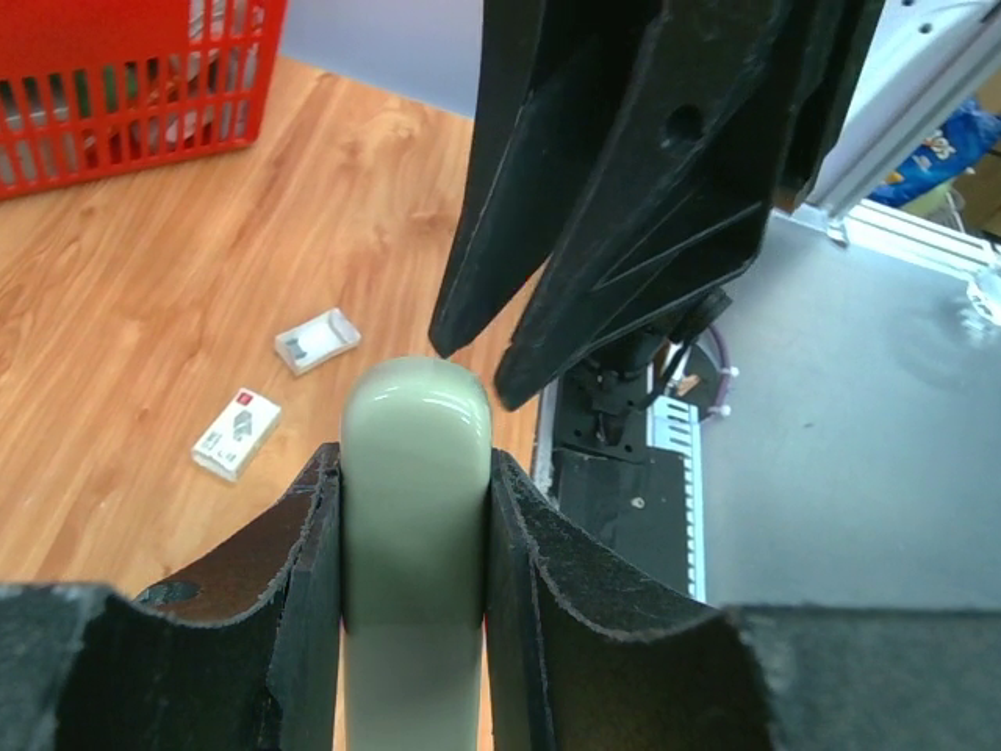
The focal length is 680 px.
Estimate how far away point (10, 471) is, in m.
0.398
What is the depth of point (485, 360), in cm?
51.8
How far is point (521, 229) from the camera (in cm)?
17.7
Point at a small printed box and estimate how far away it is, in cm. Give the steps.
Location: (230, 441)
Edges: (210, 470), (262, 396)
Span in the image = √((262 - 210)² + (470 - 396)²) = 90 px
True span ≈ 5.7 cm
Depth = focal length · true span / span in the image = 680 · 5.7 / 90 = 43.1 cm
